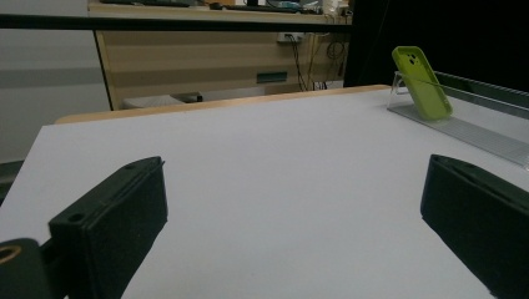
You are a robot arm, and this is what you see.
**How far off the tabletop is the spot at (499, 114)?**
It's 5.6 centimetres up.

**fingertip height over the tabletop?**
The tips are 11.0 centimetres up.

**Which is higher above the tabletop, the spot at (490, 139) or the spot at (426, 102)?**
It's the spot at (426, 102).

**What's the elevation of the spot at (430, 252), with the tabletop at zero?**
It's 0.0 centimetres up.

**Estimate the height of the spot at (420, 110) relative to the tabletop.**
Its height is 2.4 centimetres.

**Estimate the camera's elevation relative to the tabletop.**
The camera is at 16.9 centimetres.

